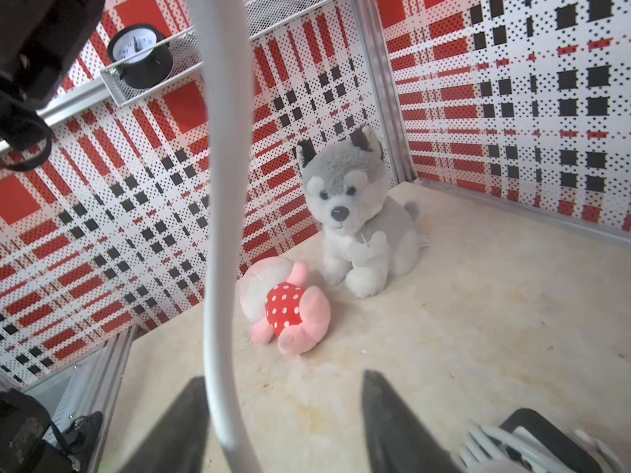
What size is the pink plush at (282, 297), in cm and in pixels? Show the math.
Actual size ≈ 15.3 cm
Edge pixels: (271, 257), (299, 353)
Size in the image = √((299 - 271)² + (353 - 257)²) = 100 px
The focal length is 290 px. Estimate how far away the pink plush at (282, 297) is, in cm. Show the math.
Distance from the camera = focal length · actual size / size in the image = 290 · 15.3 / 100 = 44.4 cm
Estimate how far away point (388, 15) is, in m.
0.565
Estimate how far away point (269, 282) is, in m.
0.460
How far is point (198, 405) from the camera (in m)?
0.085
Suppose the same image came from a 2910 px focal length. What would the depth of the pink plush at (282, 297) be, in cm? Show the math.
Distance from the camera = focal length · actual size / size in the image = 2910 · 15.3 / 100 = 445.2 cm
